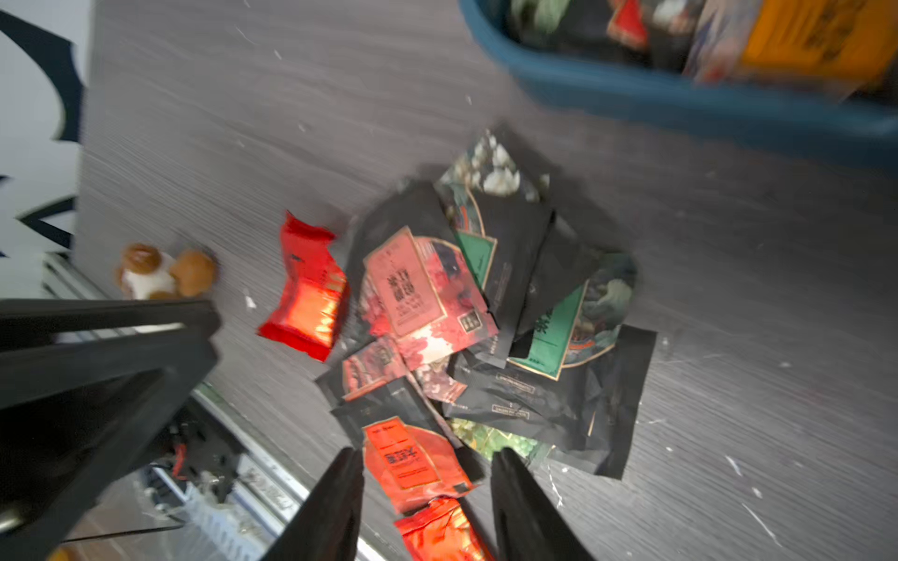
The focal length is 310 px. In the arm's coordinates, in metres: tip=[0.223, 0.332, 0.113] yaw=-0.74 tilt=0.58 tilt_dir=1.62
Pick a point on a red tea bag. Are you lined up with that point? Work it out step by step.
Red tea bag: pixel (300, 324)
Going straight down, the gripper lands at: (498, 378)
Error right in the picture ≈ -0.133 m
Error up in the picture ≈ 0.015 m
Picture right, in the arm's axes = (cos(yaw), sin(yaw)) = (cos(-0.74), sin(-0.74)) = (0.738, -0.674)
Picture up, in the arm's axes = (-sin(yaw), cos(yaw)) = (0.674, 0.738)
Move = error right × picture right + error up × picture up = -0.133 × (0.738, -0.674) + 0.015 × (0.674, 0.738) = (-0.088, 0.101) m
Target = tip + move = (0.223, 0.332) + (-0.088, 0.101) = (0.135, 0.433) m
Length of the move = √((-0.088)² + 0.101²) = 0.134 m
Lined up (within 0.02 m)? 0.134 ≥ 0.02, so no
